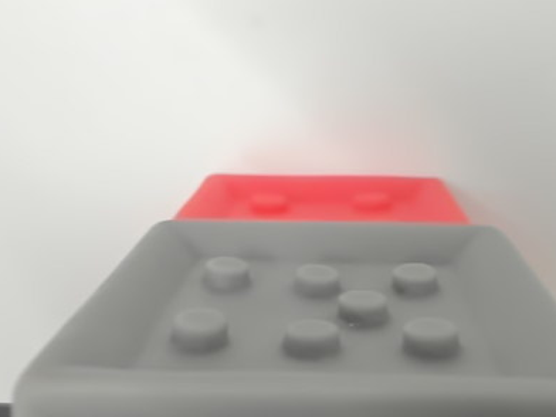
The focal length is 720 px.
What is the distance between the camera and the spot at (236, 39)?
It's about 16.0cm away.
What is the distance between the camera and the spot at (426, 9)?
It's about 15.5cm away.
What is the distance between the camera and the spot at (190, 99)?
It's about 16.4cm away.
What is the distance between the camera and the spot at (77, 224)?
It's about 17.3cm away.
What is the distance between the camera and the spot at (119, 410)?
It's about 6.6cm away.
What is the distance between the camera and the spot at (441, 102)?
It's about 15.9cm away.
